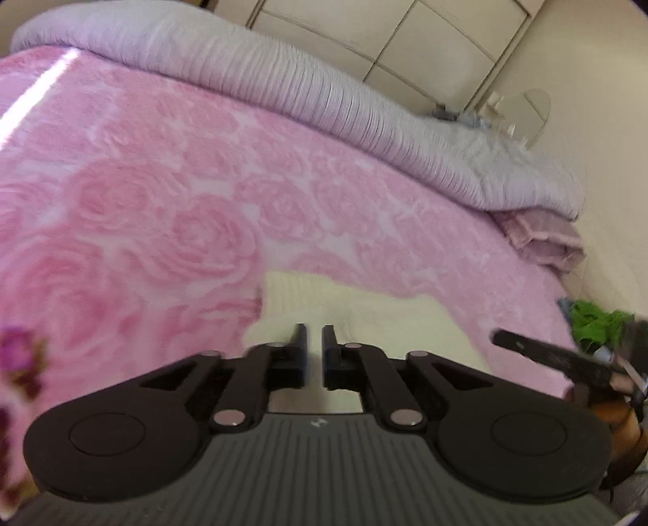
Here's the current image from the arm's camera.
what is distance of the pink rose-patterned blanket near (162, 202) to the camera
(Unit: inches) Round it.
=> The camera is 10 in from the pink rose-patterned blanket near (162, 202).
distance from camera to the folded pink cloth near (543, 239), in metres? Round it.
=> The camera is 0.81 m from the folded pink cloth near (543, 239).
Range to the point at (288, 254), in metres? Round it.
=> About 0.30 m from the camera.
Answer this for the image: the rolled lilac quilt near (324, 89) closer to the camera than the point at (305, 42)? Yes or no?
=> yes
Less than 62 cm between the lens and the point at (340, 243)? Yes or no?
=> yes
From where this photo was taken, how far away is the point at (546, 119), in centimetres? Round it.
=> Maybe 135 cm.
